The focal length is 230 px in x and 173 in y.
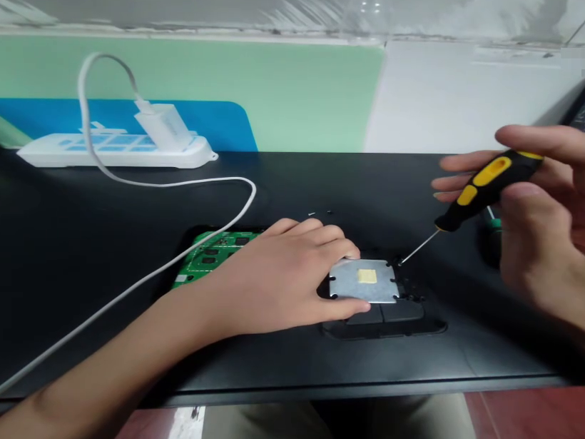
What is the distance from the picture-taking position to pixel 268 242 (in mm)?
179

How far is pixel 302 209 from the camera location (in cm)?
28.8

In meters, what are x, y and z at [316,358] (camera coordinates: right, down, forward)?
(0.020, 0.144, 0.172)

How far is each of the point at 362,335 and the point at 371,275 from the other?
0.207 feet

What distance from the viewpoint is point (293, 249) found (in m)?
0.159

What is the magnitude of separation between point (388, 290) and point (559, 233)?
5.52 inches

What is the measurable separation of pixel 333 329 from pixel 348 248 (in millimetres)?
89

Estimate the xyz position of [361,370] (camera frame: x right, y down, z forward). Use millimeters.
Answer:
(54, 155, 166)

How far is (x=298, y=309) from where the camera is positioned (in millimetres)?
150

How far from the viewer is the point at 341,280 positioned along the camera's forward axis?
7.82 inches

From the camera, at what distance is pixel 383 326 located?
0.176m

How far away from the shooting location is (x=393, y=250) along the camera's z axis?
22.5 centimetres

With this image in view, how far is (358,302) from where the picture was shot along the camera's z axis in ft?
0.570

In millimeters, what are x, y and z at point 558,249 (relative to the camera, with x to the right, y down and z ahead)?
(118, 18, 83)

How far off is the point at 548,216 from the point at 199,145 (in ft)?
1.326

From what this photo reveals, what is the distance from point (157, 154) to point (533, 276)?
16.77 inches

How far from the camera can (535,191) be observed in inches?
3.62
